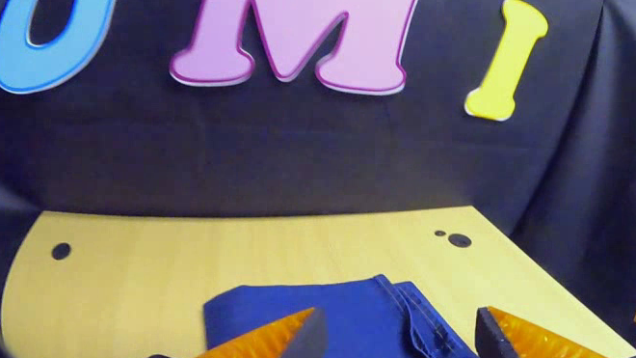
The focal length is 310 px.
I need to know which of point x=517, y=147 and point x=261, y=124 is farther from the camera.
point x=517, y=147
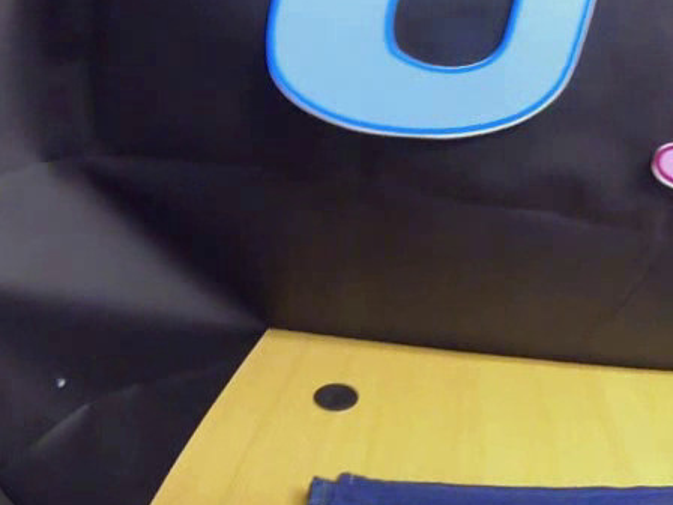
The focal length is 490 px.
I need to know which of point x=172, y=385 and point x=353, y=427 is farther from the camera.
point x=172, y=385
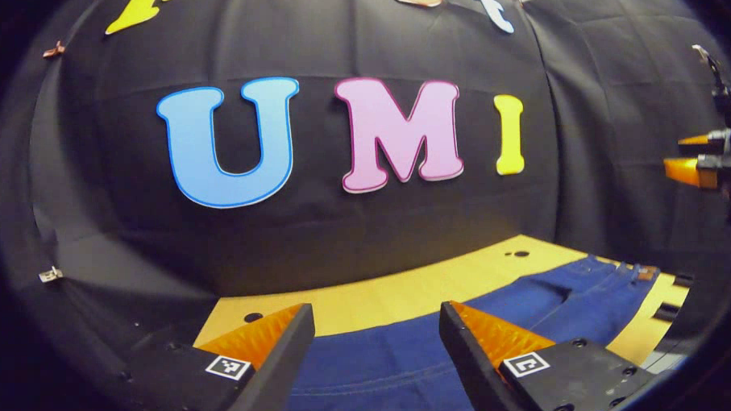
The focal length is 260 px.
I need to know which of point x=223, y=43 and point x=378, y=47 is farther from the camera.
point x=378, y=47
